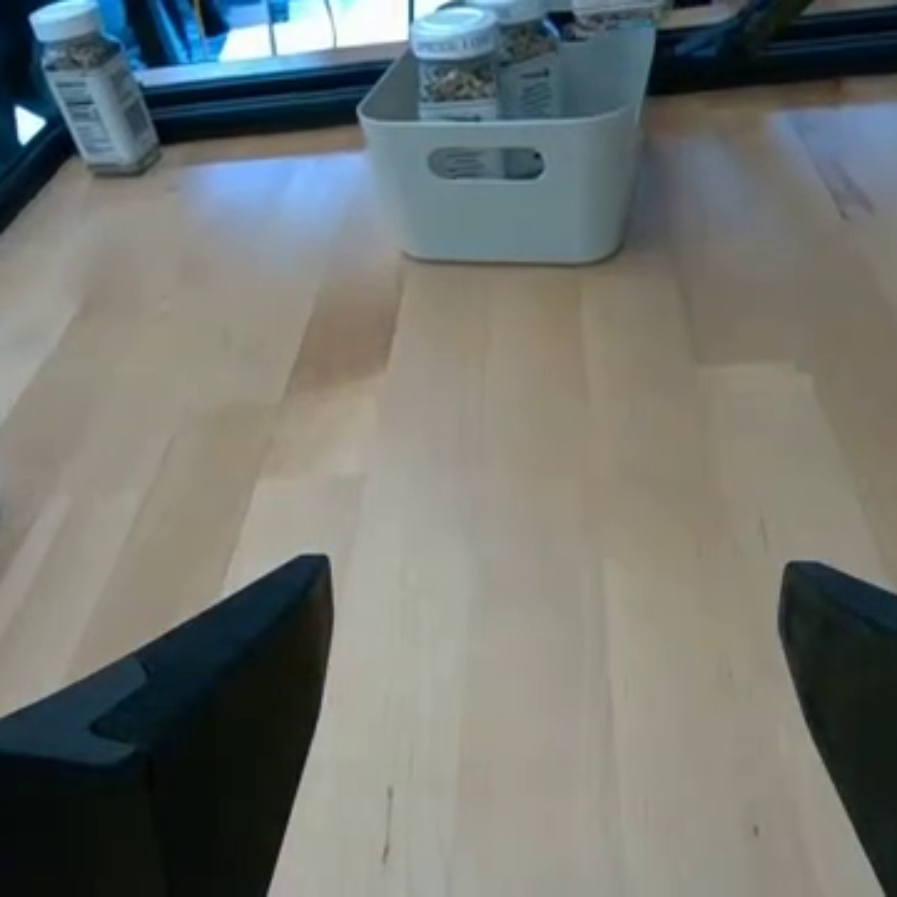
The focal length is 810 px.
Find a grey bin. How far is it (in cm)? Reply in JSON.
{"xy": [546, 220], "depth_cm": 40.1}
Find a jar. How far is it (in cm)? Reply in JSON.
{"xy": [93, 83], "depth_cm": 53.8}
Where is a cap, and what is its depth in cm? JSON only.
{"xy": [464, 41], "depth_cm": 38.2}
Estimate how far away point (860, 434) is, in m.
0.314
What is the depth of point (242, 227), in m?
0.499
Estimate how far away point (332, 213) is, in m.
0.497
